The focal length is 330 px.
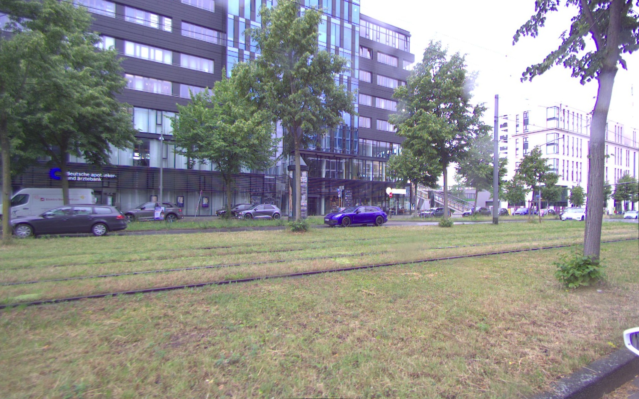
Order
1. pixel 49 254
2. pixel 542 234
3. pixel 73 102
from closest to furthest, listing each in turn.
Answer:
pixel 49 254 → pixel 73 102 → pixel 542 234

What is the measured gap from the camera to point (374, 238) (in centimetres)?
1207

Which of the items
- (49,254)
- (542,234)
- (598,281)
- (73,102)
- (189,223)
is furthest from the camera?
(189,223)

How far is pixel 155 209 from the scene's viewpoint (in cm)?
2316

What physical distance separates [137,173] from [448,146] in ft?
98.6

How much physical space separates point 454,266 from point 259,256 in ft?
14.8

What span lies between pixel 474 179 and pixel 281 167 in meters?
24.5

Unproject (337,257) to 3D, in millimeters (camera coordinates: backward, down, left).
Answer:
(-7934, 1299, -384)

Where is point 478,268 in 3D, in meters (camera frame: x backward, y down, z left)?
(-7.00, 1.37, -3.35)

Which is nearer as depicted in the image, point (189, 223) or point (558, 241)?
point (558, 241)

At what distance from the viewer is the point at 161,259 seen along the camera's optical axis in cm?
755

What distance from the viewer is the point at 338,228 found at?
16345mm

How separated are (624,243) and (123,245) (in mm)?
16923

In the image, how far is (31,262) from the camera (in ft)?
22.9

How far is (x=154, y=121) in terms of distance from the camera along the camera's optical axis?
34588 millimetres

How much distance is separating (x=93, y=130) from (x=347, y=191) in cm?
3179

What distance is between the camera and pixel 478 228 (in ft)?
56.9

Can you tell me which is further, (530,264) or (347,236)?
(347,236)

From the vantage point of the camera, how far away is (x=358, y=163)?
53.1m

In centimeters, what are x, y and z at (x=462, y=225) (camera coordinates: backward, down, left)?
(-1961, 138, -843)

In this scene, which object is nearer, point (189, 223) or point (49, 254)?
point (49, 254)

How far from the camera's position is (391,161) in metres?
35.8

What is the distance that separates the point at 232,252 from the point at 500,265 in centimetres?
653
